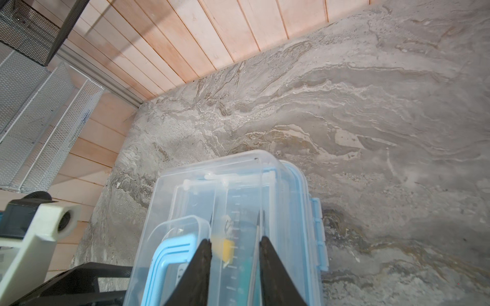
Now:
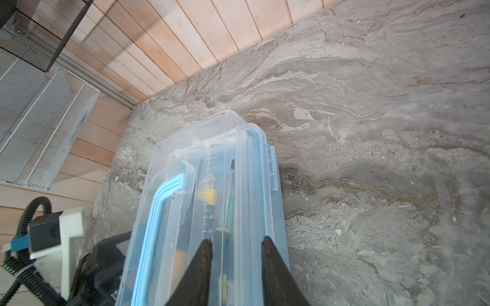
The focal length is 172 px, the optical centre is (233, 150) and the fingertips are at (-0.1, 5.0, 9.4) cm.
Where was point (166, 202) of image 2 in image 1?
[169, 272]
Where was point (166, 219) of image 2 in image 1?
out of view
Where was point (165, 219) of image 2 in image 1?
out of view
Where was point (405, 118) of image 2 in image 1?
out of view
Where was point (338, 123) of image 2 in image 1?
[403, 159]
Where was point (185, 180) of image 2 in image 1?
[196, 248]
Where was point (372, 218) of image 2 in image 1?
out of view
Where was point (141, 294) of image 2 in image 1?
out of view
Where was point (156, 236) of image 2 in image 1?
out of view
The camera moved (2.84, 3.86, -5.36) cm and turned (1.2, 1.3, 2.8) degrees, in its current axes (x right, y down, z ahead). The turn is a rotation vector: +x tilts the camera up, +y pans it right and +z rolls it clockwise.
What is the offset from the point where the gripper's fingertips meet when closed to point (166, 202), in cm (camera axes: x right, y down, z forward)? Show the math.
In image 1: (169, 272)
Lens distortion: small
With the camera's turn undone = (169, 272) rotated by (-1.2, -1.3, -2.8) degrees = (170, 282)
Disparity in y = 282 - 202 = 80 px
Pixels from centre = 282 - 150 = 132 px
Depth = (focal length × move down - pixels from centre × move ahead) / disparity = (172 × 3.86 - 132 × (-5.36)) / 80 = (663.92 - (-707.52)) / 80 = 1371.44 / 80 = 17.1 cm
Right of the camera ≈ -6.6 cm
Down from the camera ≈ 4.9 cm
Offset = (right, down, depth) - fingertips = (-6.6, 4.9, 17.1) - (-0.1, 5.0, 9.4) = (-6.5, -0.1, 7.7) cm
Between the fingers? no
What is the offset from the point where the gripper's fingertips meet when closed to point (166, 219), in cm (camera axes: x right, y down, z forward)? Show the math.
In image 1: out of view, so can't triangulate
Estimated depth ≈ 16.3 cm
Right of the camera ≈ -6.3 cm
Down from the camera ≈ 6.2 cm
Offset = (right, down, depth) - fingertips = (-6.3, 6.2, 16.3) - (-0.1, 5.0, 9.4) = (-6.2, 1.2, 6.9) cm
Between the fingers? no
